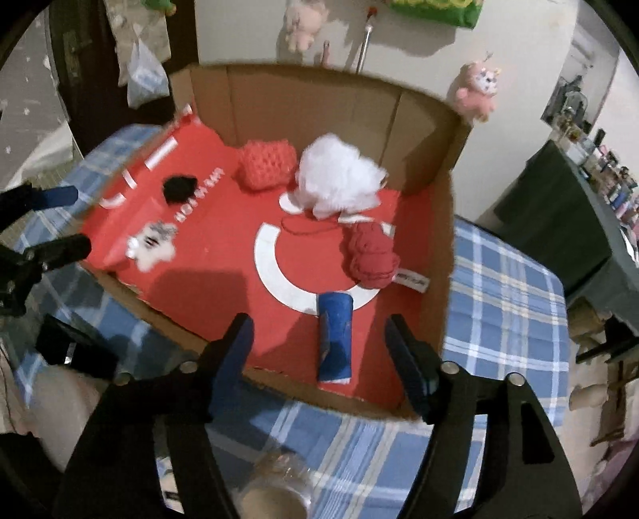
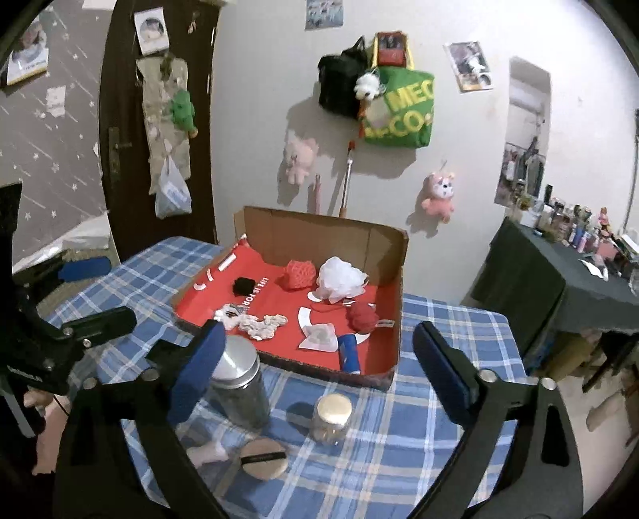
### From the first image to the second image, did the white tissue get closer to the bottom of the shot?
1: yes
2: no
1

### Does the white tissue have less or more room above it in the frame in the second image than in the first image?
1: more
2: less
1

